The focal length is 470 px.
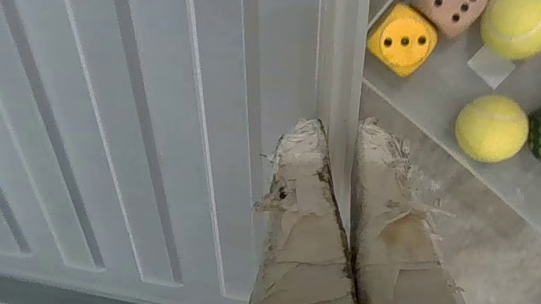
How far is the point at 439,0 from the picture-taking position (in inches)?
15.45

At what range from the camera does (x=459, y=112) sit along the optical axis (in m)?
0.46

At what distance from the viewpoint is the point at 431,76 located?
0.45 metres

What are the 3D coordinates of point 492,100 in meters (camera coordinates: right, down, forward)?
(0.204, -0.047, 0.415)

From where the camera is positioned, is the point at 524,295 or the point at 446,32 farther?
the point at 524,295

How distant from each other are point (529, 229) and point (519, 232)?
11 millimetres

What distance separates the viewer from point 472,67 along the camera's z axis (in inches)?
17.55

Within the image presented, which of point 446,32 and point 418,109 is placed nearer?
point 446,32

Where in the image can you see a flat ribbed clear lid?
(51, 81)

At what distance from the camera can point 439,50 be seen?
445 mm

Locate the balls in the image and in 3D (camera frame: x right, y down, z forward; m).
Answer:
(519, 21), at (0.209, -0.110, 0.379)

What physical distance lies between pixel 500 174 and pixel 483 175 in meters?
0.02

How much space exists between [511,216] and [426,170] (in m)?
0.11

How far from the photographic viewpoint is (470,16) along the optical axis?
0.39m

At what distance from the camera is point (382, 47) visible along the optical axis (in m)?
0.40

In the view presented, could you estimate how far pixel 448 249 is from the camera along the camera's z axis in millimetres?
499

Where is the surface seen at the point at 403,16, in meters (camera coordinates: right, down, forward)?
(0.114, -0.116, 0.396)

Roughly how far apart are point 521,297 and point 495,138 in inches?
8.74

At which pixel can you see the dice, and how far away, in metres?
[403,39], 0.405 metres
